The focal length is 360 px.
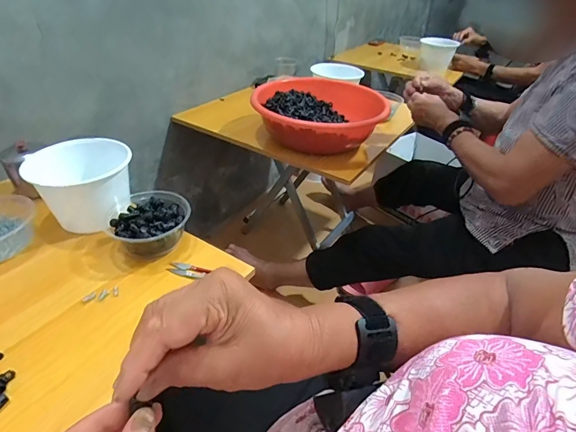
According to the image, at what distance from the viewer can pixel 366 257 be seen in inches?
38.77

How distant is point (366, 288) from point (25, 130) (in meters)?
0.998

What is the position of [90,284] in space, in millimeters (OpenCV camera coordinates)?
(-298, 103, 548)

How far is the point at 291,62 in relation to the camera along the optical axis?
1.259 metres

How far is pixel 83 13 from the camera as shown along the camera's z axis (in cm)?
77.6

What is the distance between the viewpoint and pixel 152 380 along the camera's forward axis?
23.1cm

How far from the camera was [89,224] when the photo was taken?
2.121ft

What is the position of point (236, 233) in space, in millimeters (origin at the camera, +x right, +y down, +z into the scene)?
(-210, 71, 1473)

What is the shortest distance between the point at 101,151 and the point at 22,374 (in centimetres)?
37.6

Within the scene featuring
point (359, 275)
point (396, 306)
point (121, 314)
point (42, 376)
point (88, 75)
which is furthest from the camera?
point (359, 275)

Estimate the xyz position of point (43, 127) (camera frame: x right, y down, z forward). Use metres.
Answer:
(-0.526, -0.191, 0.783)

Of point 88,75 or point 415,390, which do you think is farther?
point 88,75

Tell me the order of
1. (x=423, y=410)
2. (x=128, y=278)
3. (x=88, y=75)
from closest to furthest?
1. (x=423, y=410)
2. (x=128, y=278)
3. (x=88, y=75)

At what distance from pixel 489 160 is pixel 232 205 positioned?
3.250 feet

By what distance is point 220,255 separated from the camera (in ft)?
2.006

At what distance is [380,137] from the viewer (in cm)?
105.4

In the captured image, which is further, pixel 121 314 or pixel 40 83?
pixel 40 83

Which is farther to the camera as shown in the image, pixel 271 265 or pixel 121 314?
pixel 271 265

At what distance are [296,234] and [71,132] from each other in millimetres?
899

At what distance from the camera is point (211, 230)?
1433 millimetres

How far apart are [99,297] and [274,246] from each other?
97.5cm

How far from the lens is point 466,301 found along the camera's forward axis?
30.1 cm

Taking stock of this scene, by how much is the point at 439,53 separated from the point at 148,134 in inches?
51.53
